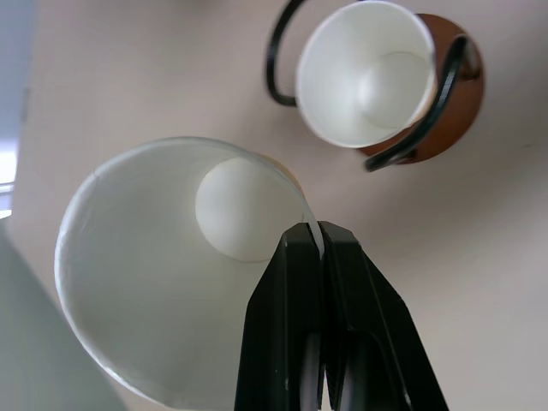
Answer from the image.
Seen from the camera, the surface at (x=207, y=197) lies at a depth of 15.1 cm.
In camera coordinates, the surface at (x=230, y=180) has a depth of 14.8 cm.
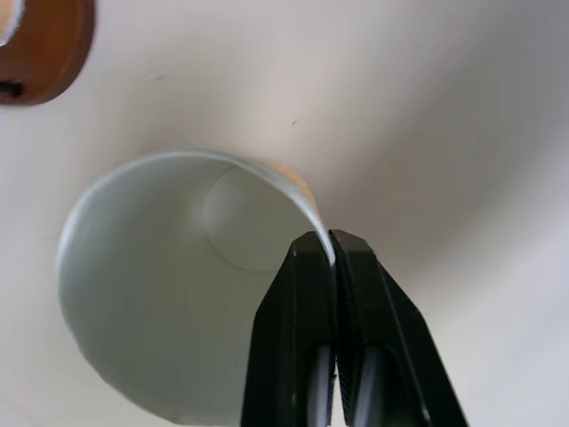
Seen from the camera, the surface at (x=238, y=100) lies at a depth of 16.9 cm.
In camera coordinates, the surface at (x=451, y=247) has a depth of 15.1 cm.
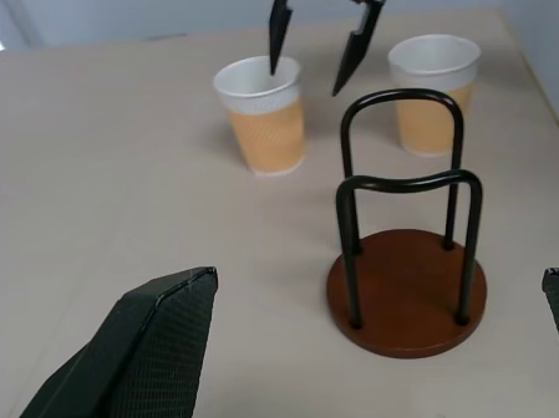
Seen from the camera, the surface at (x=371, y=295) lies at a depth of 30.0 cm.
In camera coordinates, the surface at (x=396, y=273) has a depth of 31.0 cm.
